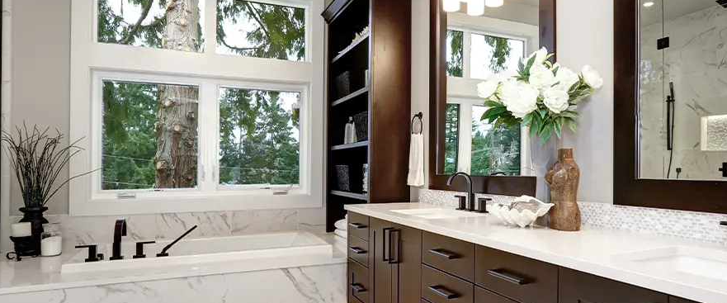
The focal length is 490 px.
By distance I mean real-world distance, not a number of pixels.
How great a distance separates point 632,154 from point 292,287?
207cm

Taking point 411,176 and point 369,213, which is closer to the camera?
point 369,213

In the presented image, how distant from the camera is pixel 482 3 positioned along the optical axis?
2404 mm

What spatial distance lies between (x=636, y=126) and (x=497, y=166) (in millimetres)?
802

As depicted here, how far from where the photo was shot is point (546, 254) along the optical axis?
122cm

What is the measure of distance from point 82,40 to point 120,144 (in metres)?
0.76

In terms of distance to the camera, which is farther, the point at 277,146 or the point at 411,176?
the point at 277,146

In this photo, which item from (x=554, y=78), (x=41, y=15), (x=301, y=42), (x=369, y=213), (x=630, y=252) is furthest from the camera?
(x=301, y=42)

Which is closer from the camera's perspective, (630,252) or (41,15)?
(630,252)

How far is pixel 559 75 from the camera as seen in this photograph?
1.65 metres

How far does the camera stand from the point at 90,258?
302 cm

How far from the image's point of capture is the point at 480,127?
2.40 meters

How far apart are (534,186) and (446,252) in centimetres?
56

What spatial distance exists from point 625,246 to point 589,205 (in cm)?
47

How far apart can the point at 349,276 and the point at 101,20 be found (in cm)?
257

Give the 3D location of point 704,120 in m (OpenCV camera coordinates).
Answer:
(0.99, -0.09, 1.33)

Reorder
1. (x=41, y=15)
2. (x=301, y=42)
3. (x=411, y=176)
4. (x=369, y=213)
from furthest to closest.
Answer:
(x=301, y=42), (x=41, y=15), (x=411, y=176), (x=369, y=213)

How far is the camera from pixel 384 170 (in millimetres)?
3069

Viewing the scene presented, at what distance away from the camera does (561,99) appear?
1609 millimetres

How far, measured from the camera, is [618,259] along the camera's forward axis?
1.11 metres

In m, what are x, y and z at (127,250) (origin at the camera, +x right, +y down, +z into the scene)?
(-1.60, 0.68, 3.55)

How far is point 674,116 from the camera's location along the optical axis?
1.42 meters

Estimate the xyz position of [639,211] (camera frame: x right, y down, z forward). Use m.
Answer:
(0.90, 0.20, 1.52)
